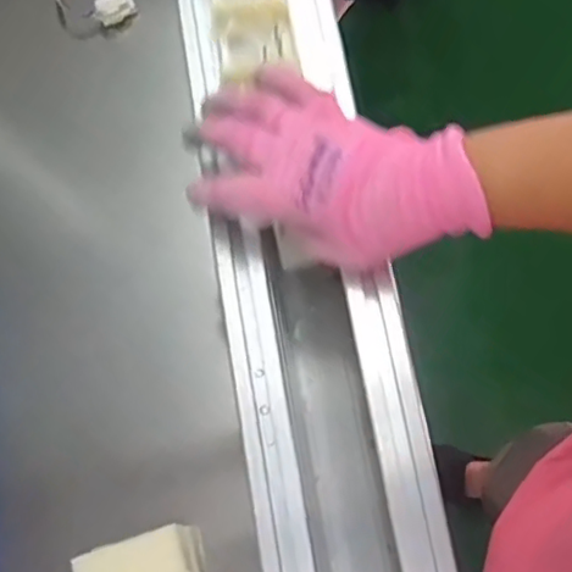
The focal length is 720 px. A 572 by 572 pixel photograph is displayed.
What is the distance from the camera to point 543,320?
108.9 cm

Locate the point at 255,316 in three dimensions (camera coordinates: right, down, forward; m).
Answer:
(-0.017, 0.019, 0.438)

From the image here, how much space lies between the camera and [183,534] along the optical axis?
49.6cm

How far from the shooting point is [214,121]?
42.2cm

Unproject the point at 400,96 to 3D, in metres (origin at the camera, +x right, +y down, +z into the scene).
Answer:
(0.267, -0.434, 1.664)

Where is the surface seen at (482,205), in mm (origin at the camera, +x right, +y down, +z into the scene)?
(103, -42, 370)

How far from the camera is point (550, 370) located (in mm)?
1100

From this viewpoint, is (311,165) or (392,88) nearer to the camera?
(311,165)

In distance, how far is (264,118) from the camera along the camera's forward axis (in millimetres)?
412

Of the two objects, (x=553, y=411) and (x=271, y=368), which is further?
(x=553, y=411)

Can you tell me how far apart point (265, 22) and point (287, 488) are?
1.000 feet

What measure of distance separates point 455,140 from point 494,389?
2.724 ft

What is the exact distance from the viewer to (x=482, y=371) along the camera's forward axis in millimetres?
1134

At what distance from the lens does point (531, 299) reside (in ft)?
3.557

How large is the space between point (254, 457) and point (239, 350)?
0.063m

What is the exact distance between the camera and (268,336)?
1.432ft

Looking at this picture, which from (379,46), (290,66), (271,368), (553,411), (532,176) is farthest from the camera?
(379,46)

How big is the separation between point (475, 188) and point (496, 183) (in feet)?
0.079

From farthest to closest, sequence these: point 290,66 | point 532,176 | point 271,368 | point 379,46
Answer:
point 379,46
point 290,66
point 271,368
point 532,176

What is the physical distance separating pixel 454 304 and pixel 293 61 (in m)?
0.705

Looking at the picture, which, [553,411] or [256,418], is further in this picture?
[553,411]

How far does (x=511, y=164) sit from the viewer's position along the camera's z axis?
1.265ft

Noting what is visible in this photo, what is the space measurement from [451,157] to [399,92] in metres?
1.352
